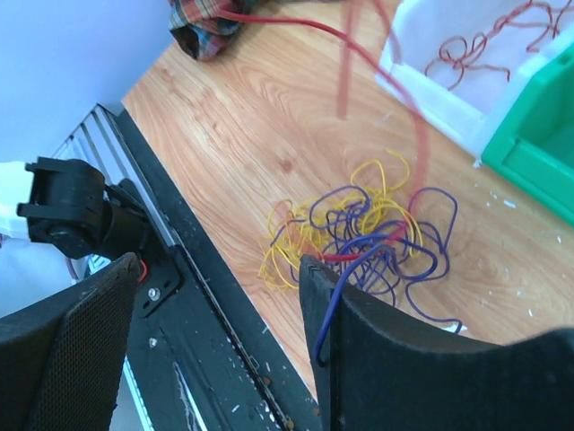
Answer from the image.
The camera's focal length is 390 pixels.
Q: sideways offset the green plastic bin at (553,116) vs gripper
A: It's 22.3cm to the right.
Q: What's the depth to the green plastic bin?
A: Estimated at 26.0cm.
